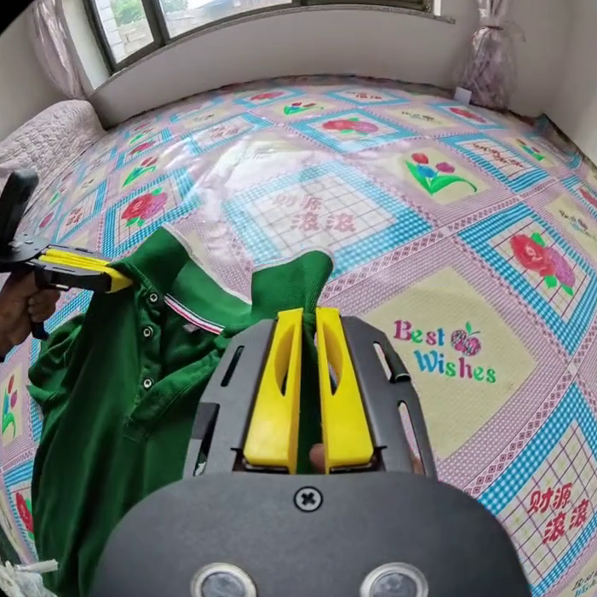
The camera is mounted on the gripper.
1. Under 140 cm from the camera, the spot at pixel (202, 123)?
yes
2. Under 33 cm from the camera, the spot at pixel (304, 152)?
no
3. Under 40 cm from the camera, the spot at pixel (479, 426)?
yes
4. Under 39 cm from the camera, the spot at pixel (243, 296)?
yes
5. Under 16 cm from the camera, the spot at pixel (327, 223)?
no
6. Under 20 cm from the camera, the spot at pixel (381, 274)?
no
